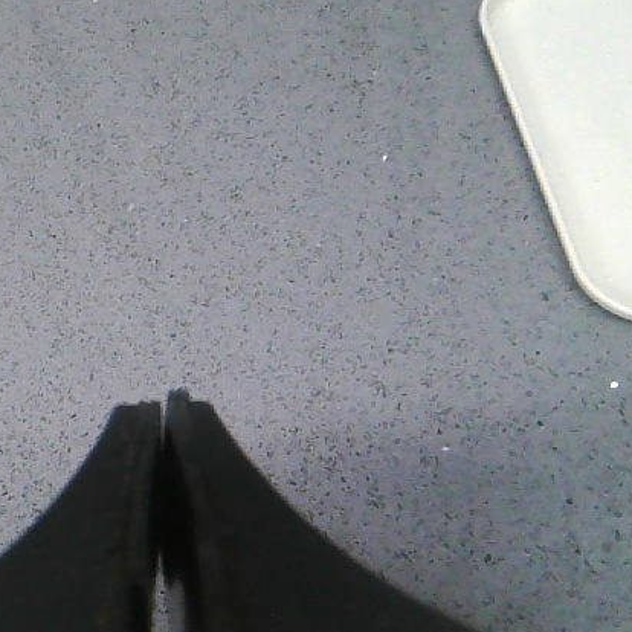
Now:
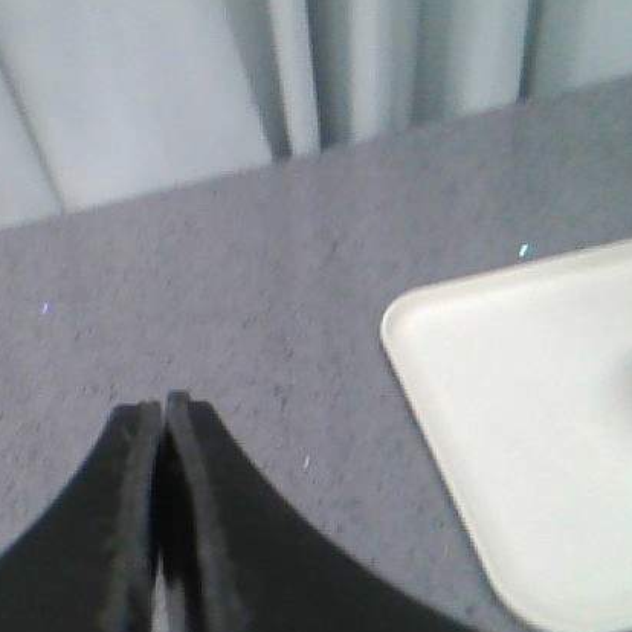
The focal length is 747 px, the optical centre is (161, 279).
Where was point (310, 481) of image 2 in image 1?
[386, 178]
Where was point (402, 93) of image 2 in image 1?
out of view
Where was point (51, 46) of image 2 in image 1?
out of view
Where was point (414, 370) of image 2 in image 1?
[513, 58]
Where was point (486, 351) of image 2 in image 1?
[598, 36]
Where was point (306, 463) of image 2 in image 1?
[382, 159]
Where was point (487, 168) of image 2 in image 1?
out of view
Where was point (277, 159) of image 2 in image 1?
out of view
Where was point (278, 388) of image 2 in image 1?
[356, 82]
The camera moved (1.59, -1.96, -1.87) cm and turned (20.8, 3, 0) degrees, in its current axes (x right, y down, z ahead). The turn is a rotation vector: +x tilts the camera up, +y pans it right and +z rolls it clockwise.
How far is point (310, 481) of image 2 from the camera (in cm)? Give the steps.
In image 1: (386, 178)
Lens distortion: small
Without the rotation = (386, 178) rotated by (-20.8, -3, 0) degrees = (347, 452)
Shift in x = 347 - 310 = 37 px
Pixels from centre = 347 - 161 = 186 px
Depth = (focal length · move right - pixels from centre · move ahead) / shift = (747 · 1.59 - 186 · (-1.87)) / 37 = (1187.73 - (-347.82)) / 37 = 1535.55 / 37 = 41.5 cm
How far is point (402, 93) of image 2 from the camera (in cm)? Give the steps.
In image 1: out of view, so can't triangulate
Depth ≈ 66.3 cm
